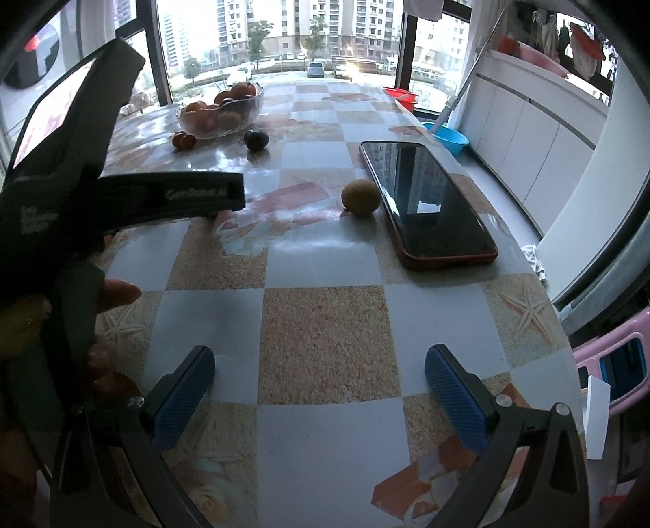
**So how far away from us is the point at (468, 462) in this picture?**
It's roughly 0.078 m from the lens.

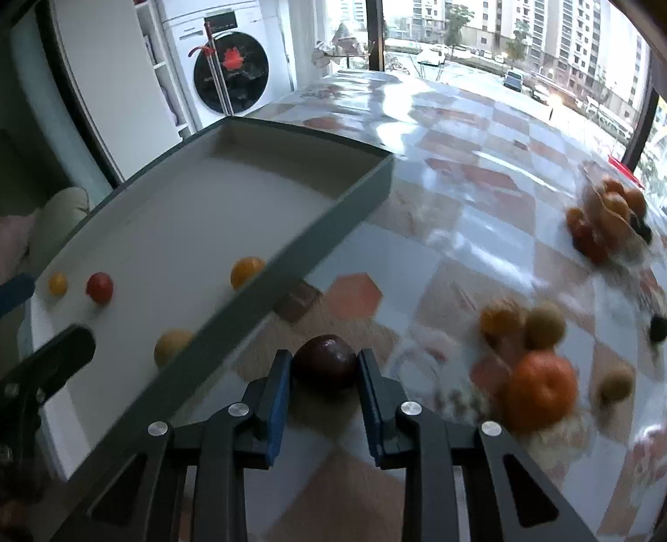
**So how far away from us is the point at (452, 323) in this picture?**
It's roughly 0.137 m from the lens.

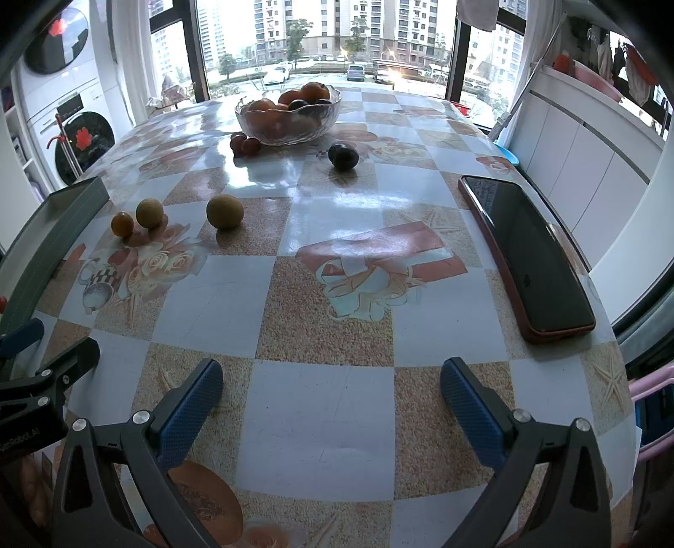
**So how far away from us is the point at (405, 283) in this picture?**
It's roughly 0.143 m from the lens.

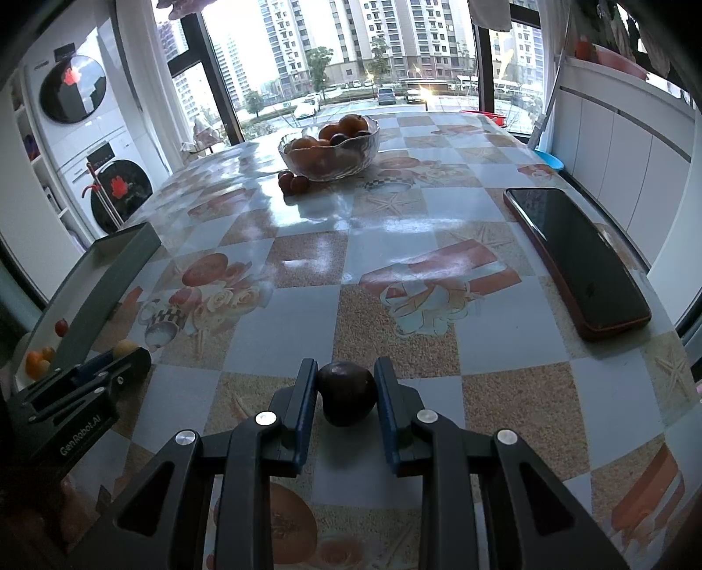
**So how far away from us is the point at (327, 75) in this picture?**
It's roughly 1.909 m from the lens.

